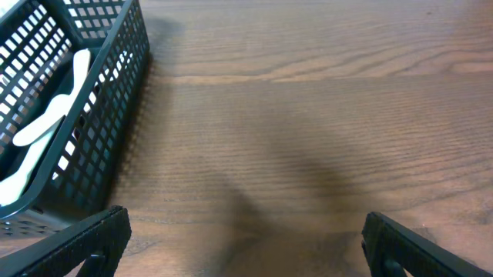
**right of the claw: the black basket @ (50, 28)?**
No

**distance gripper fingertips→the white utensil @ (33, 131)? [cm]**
Approximately 27.3 cm

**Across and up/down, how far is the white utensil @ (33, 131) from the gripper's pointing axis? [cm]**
Left by 21.8 cm, down by 2.9 cm

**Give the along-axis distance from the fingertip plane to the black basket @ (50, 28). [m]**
Approximately 0.264 m

